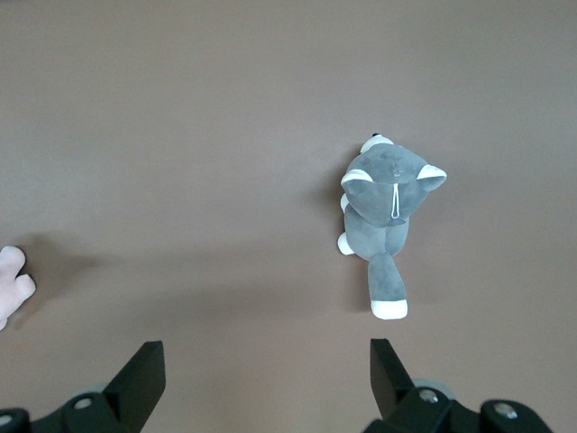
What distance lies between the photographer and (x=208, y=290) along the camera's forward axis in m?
0.618

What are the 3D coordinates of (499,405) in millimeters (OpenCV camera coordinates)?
(59, 53, 98)

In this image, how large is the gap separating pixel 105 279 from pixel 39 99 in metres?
0.328

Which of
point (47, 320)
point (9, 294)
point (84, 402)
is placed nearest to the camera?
point (84, 402)

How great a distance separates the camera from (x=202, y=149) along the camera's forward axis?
59.9 centimetres

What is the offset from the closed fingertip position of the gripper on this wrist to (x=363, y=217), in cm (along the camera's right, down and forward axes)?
(11.5, -6.0, 33.7)

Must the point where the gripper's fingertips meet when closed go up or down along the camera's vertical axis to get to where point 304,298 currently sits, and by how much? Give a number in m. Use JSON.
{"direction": "down", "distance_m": 0.083}

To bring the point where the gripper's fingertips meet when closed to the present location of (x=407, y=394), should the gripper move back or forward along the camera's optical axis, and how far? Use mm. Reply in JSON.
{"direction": "back", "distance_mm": 52}

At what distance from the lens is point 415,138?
60.1 cm

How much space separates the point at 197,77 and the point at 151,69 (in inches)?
3.12

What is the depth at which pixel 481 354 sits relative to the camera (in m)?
0.631

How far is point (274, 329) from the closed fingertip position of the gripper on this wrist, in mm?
482

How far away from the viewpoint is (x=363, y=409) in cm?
63.8

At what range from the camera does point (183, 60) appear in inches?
23.14

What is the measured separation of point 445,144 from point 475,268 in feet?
0.742

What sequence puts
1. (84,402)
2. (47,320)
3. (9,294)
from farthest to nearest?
(47,320), (9,294), (84,402)

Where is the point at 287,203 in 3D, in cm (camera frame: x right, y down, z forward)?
(-0.6, -2.5, 60.8)

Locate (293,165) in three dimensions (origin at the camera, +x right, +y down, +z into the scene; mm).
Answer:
(5, -90, 603)

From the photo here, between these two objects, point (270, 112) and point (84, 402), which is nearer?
point (84, 402)

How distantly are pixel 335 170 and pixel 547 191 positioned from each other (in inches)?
14.87

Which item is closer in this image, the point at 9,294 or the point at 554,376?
the point at 9,294

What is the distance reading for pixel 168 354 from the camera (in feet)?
2.055

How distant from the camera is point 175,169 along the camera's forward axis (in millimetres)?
601

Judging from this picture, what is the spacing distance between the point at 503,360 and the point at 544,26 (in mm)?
589

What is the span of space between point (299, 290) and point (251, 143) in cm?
27.0

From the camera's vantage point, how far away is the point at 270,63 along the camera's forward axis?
23.20 inches
